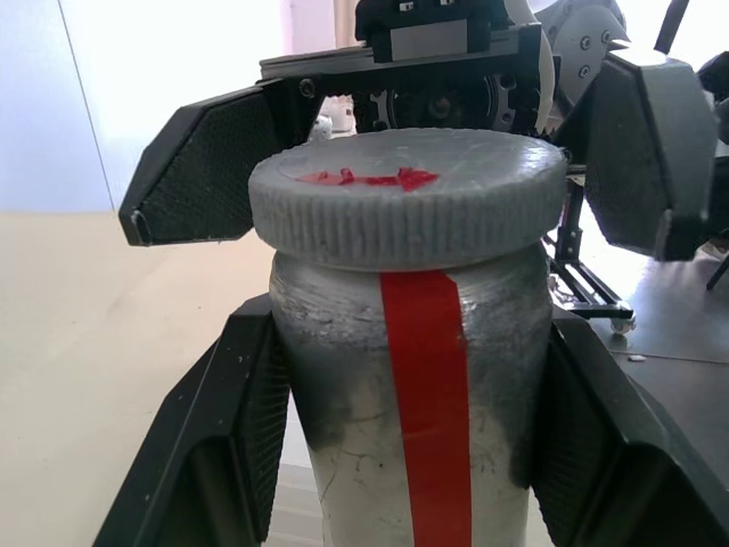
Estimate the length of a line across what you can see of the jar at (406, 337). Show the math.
Real span ≈ 4.1 cm
Edges: (280, 337), (549, 337)
Apparent span = 549 - 280 = 269 px
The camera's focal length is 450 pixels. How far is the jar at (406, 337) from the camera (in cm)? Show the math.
Depth = focal length * real span / apparent span = 450 * 4.1 / 269 = 6.9 cm
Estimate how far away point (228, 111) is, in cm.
8.3
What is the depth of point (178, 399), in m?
0.065
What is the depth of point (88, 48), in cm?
82.9
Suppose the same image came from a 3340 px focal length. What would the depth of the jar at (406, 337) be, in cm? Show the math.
Depth = focal length * real span / apparent span = 3340 * 4.1 / 269 = 50.9 cm
